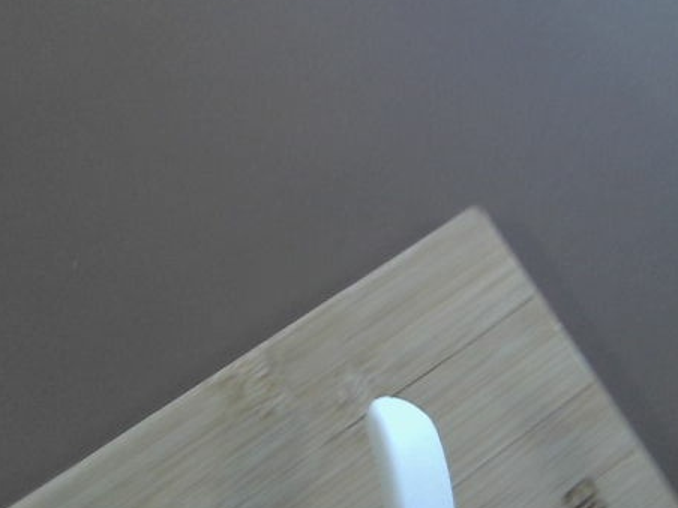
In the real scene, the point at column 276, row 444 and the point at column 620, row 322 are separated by 4.6 in, point to point.
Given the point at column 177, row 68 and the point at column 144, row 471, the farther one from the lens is the point at column 177, row 68.
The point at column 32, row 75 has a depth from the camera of 9.2 in.
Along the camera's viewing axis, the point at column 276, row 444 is 7.6 in out.
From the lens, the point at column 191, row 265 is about 8.7 in away.
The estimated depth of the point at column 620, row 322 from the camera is 8.8 in.
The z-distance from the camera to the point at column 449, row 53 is 9.6 in.
